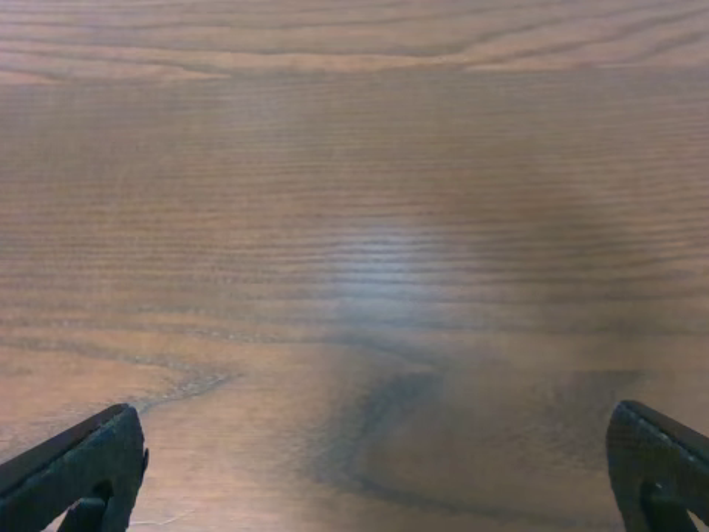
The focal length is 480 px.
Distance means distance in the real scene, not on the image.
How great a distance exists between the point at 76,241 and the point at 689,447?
0.249m

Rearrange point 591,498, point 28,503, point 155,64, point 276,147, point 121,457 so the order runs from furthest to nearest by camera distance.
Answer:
1. point 155,64
2. point 276,147
3. point 591,498
4. point 121,457
5. point 28,503

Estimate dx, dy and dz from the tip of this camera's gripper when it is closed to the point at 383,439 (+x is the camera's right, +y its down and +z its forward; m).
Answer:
(0.008, 0.031, 0.085)

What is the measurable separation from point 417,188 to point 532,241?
0.060 meters

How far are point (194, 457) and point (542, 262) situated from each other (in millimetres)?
165

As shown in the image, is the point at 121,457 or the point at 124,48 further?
the point at 124,48

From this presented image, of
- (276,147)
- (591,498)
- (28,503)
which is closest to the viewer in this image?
(28,503)

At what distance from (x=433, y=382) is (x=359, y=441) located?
3.7cm

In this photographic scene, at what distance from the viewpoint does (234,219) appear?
0.234 m

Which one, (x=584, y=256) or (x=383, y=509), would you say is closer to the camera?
(x=383, y=509)

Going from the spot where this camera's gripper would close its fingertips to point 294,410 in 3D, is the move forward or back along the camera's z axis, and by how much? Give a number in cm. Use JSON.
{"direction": "forward", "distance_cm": 9.2}

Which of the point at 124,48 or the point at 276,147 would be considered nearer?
the point at 276,147

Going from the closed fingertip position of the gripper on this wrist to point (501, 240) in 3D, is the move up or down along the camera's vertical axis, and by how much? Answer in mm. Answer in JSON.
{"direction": "up", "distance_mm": 46}

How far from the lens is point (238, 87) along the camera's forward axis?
0.280 metres

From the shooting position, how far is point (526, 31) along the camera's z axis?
291 mm

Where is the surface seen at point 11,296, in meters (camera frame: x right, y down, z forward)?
(-0.155, 0.014, 0.220)

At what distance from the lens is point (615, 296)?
0.202 metres

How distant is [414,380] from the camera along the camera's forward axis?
190mm

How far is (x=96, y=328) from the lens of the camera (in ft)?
0.687

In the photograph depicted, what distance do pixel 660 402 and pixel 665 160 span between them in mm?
127

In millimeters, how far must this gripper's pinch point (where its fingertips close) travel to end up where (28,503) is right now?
55

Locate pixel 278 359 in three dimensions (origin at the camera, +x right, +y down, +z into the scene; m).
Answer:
(-0.031, 0.038, 0.198)

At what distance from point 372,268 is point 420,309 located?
29 mm

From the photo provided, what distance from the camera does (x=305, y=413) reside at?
18.7 cm

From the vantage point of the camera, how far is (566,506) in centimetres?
16.5

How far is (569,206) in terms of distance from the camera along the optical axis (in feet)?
0.742

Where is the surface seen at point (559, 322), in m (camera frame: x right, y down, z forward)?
(0.086, 0.024, 0.198)
